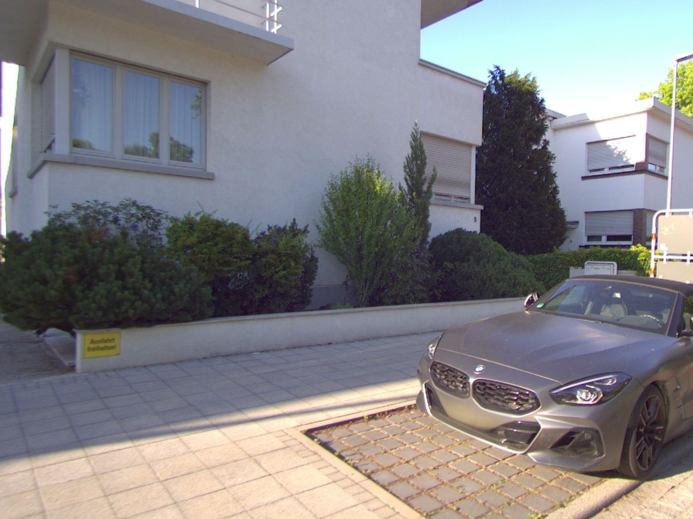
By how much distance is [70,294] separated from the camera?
5403 millimetres

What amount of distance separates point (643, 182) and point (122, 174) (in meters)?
19.9

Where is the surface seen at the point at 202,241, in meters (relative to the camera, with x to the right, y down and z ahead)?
(-2.02, -0.25, 7.31)

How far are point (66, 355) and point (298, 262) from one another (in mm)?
3486

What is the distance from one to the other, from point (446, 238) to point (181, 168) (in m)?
6.04

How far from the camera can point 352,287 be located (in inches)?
434

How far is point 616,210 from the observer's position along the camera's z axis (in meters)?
21.1

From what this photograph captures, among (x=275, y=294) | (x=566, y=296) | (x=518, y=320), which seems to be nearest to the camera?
(x=518, y=320)

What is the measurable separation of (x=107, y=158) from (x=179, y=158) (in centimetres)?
121

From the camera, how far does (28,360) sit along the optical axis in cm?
615

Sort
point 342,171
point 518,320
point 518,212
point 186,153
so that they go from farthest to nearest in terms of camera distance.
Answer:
point 518,212
point 342,171
point 186,153
point 518,320

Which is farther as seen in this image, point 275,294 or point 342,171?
point 342,171

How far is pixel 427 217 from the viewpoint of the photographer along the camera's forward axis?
41.1 feet

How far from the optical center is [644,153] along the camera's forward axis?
20132 millimetres

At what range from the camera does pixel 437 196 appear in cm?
1295

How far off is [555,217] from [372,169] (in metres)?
10.4

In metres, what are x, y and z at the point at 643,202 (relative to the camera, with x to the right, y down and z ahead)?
(12.48, -2.29, 20.14)

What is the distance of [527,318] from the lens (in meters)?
4.34

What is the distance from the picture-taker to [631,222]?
67.7ft

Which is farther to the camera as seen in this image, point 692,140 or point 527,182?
point 692,140

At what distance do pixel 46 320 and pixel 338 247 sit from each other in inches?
200

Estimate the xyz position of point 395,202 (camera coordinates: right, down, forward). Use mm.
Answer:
(933, -1040, 9486)

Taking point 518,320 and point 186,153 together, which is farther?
point 186,153
